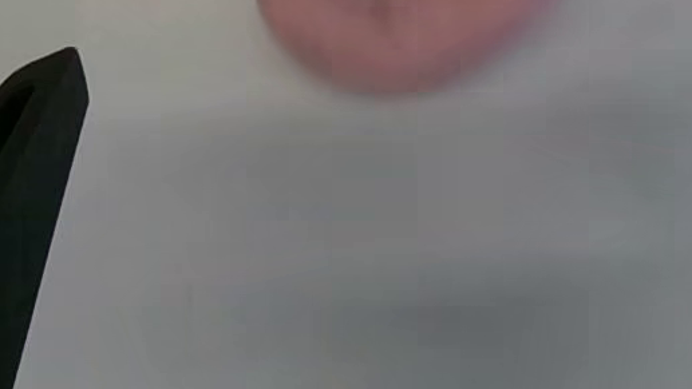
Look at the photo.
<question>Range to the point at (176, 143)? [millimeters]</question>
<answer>215 mm.</answer>
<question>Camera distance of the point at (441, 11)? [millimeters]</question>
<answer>168 mm.</answer>
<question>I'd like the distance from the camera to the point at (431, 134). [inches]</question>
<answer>8 in.</answer>
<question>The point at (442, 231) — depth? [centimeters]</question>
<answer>22 cm.</answer>
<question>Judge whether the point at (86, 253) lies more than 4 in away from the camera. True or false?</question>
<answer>True.</answer>
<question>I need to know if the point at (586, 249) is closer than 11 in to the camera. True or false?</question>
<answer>True.</answer>
